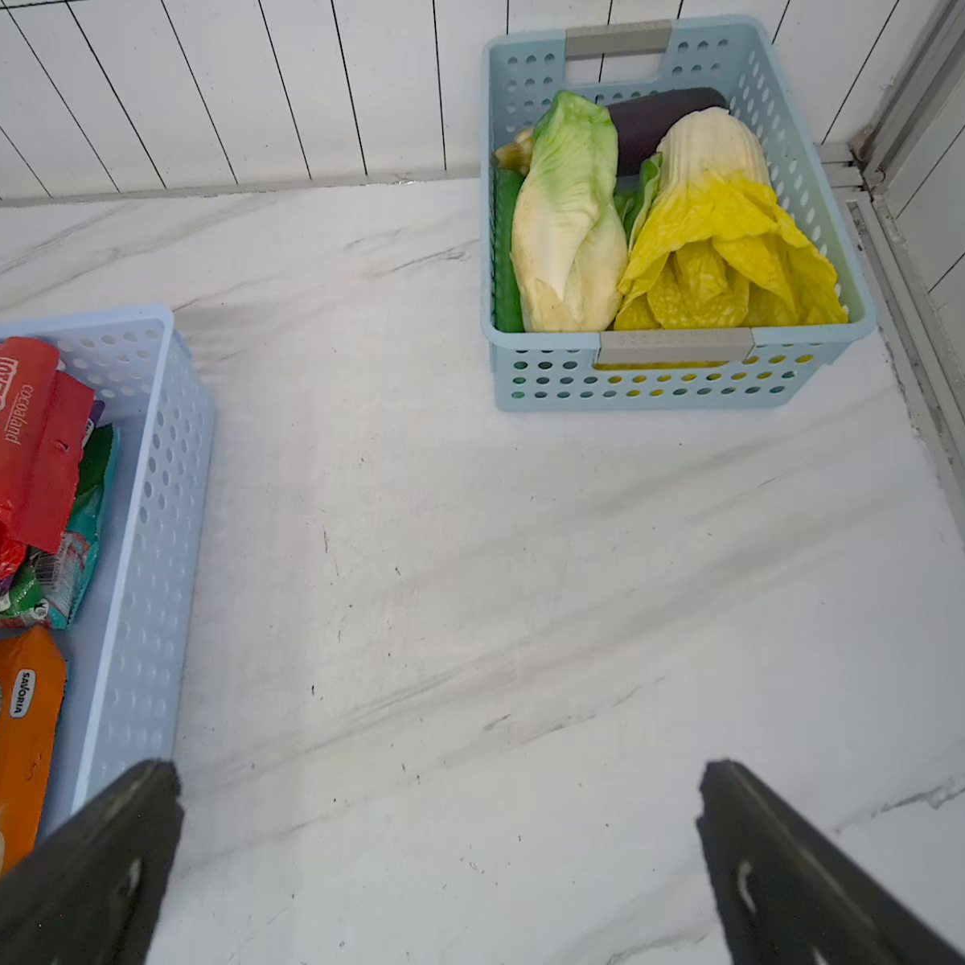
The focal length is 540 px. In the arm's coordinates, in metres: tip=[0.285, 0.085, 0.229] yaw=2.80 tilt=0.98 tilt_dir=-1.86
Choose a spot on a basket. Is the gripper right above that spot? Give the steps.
Basket: pixel (713, 367)
Going straight down, the gripper lands at: (472, 804)
Gap right in the image ~ 0.148 m
Gap up in the image ~ 0.210 m
Image right, in the arm's axes = (cos(yaw), sin(yaw)) = (cos(2.80), sin(2.80)) = (-0.942, 0.335)
Image up, in the arm's axes = (-sin(yaw), cos(yaw)) = (-0.335, -0.942)
Move = gap right * image right + gap up * image up = 0.148 * (-0.942, 0.335) + 0.210 * (-0.335, -0.942) = (-0.210, -0.148) m
New position = tip + move = (0.285, 0.085) + (-0.210, -0.148) = (0.075, -0.063) m
Length of the move = sqrt((-0.210)**2 + (-0.148)**2) = 0.257 m
Lined up (within 0.02 m)? 0.257 >= 0.02, so no
